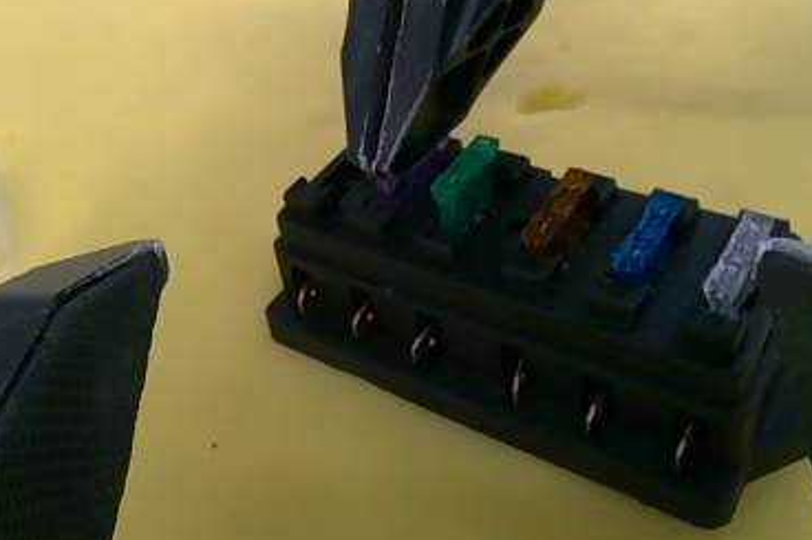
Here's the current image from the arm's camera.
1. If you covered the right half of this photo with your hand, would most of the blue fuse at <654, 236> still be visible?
No.
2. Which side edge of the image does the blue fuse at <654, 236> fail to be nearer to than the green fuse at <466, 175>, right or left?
Left.
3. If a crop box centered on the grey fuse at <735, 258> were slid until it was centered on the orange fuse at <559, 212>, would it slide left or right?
Left.
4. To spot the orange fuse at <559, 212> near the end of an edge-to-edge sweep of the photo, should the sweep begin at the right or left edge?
Left.
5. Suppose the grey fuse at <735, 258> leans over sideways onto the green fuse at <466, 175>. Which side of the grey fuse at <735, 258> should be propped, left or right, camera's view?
Left.
